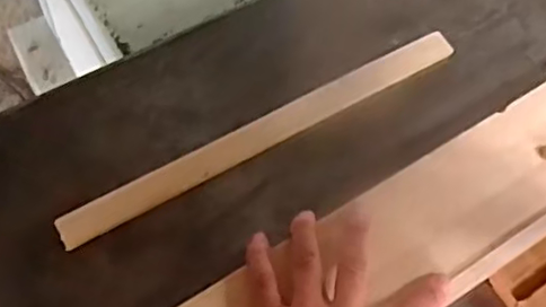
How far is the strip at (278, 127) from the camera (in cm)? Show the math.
Edges: (59, 237), (448, 41)
Actual size ≈ 34.3 cm
Apparent size = √((448 − 59)² + (237 − 41)²) = 436 px
Focal length ≈ 650 px
Distance = focal length × actual size / apparent size = 650 × 34.3 / 436 = 51.1 cm
